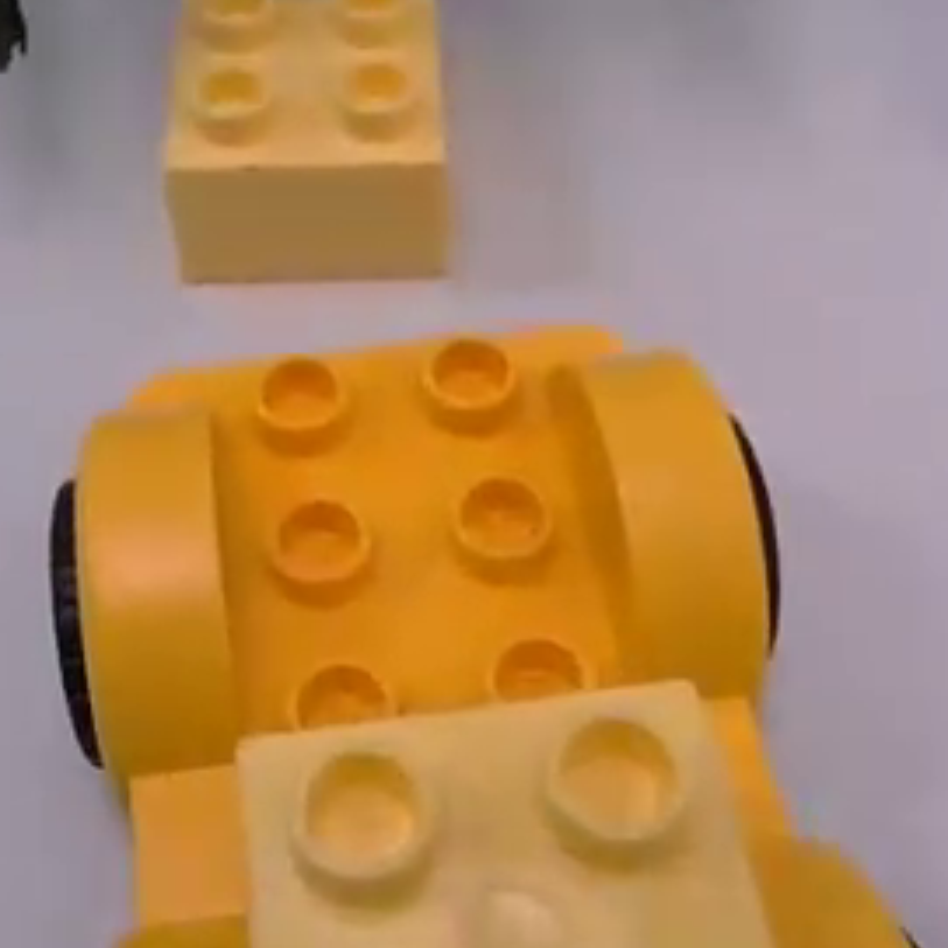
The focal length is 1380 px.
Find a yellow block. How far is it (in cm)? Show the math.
Position in the image: (435, 522)
Edge pixels: (79, 585), (752, 497)
Size in pixels = sqrt((752 - 79)^2 + (585 - 497)^2) = 679 px
Real size ≈ 5.5 cm
Depth = focal length * real size / size in pixels = 1380 * 5.5 / 679 = 11.2 cm
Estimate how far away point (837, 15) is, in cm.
19.8
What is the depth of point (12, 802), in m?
0.130
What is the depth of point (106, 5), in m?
0.203
